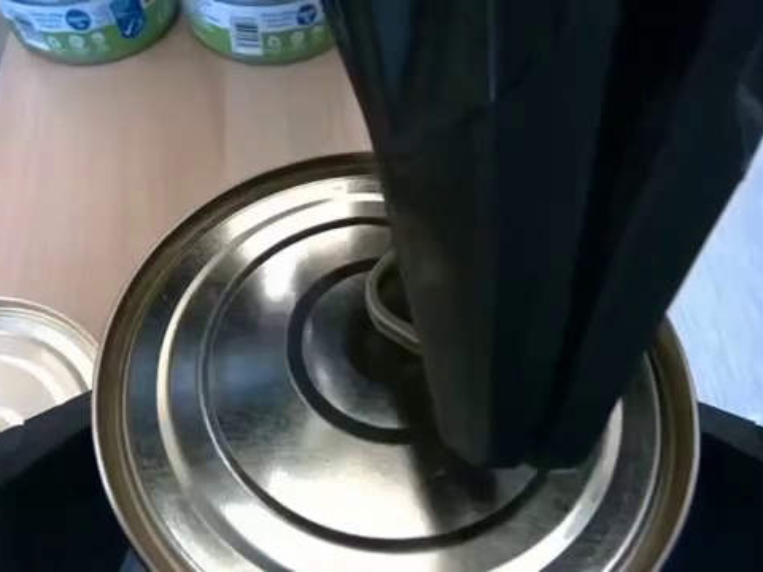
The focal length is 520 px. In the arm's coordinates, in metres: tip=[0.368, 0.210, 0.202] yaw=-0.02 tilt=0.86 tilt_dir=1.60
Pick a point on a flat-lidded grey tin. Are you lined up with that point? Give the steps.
Flat-lidded grey tin: at (277, 471)
Where the gripper would land, going straight down: (373, 381)
Gap right in the image ≈ -0.015 m
Gap up in the image ≈ -0.023 m
Image right, in the arm's axes = (cos(yaw), sin(yaw)) = (cos(-0.02), sin(-0.02)) = (1.000, -0.020)
Image up, in the arm's axes = (-sin(yaw), cos(yaw)) = (0.020, 1.000)
Move = gap right · image right + gap up · image up = -0.015 · (1.000, -0.020) + (-0.023) · (0.020, 1.000) = (-0.015, -0.023) m
Target = tip + move = (0.368, 0.210) + (-0.015, -0.023) = (0.353, 0.187) m
Distance to move = √((-0.015)² + (-0.023)²) = 0.027 m
Lined up (within 0.02 m)? 0.027 ≥ 0.02, so no
